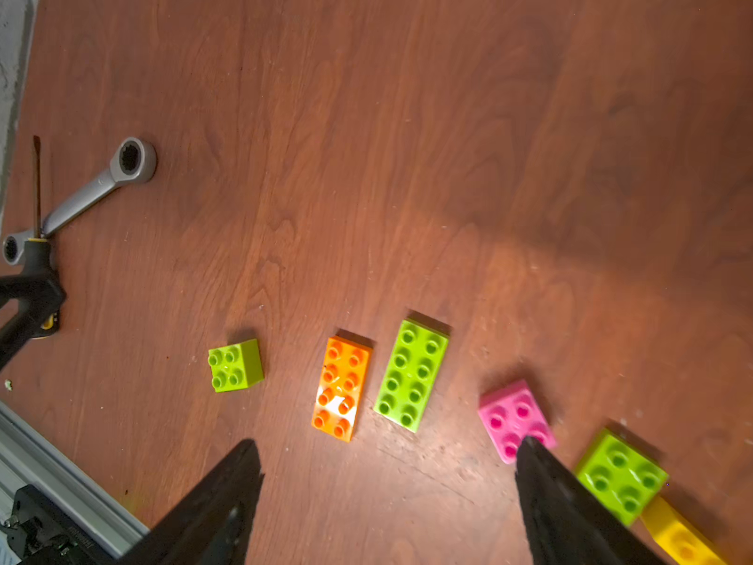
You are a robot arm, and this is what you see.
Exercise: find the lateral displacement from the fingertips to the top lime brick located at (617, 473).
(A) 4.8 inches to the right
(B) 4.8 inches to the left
A
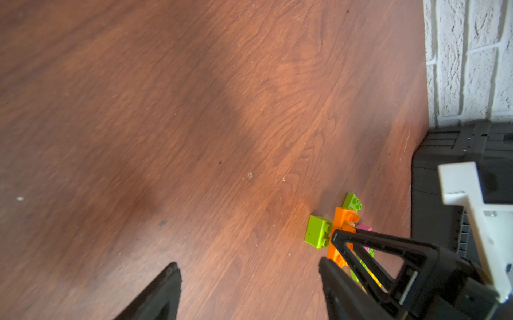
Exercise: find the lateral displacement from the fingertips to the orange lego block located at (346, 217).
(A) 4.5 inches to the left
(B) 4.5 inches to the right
B
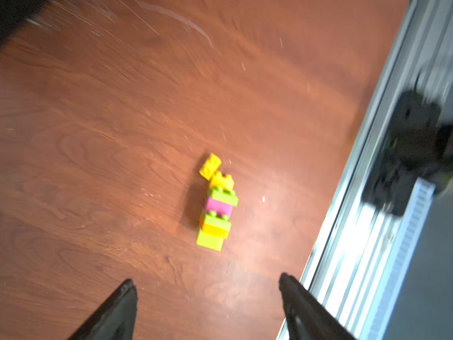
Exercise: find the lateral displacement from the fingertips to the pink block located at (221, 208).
0.6 inches to the right
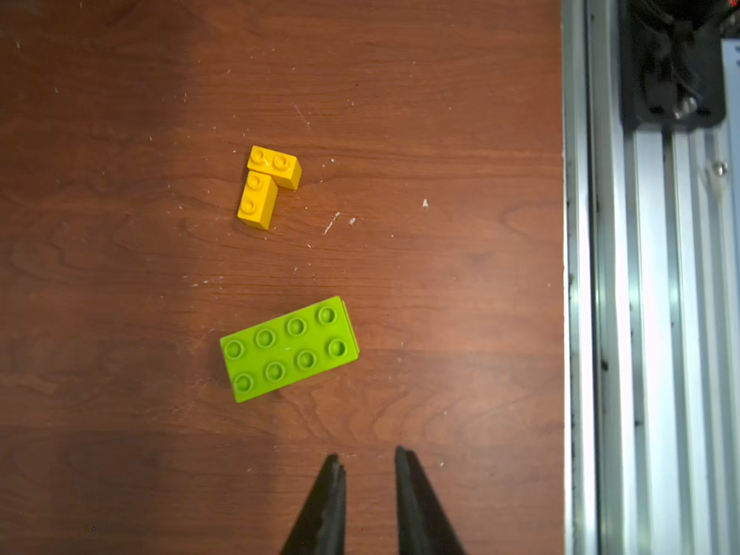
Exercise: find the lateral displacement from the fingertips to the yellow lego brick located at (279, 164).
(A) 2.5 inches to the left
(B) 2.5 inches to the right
A
